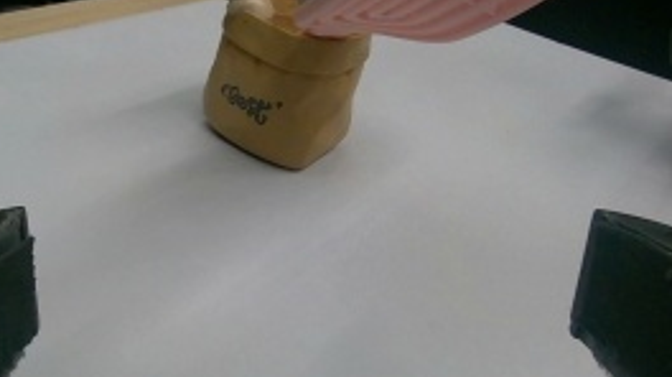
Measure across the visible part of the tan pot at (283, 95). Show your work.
Actual size ≈ 7.7 cm
Edge pixels: (217, 51), (364, 59)
Size in pixels = √((364 − 217)² + (59 − 51)²) = 147 px
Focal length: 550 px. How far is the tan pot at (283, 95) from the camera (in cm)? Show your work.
Depth = focal length × actual size / size in pixels = 550 × 7.7 / 147 = 28.8 cm
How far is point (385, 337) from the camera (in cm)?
22.3
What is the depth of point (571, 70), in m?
0.515
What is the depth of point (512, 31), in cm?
58.1
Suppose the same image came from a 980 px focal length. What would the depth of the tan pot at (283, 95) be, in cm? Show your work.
Depth = focal length × actual size / size in pixels = 980 × 7.7 / 147 = 51.3 cm
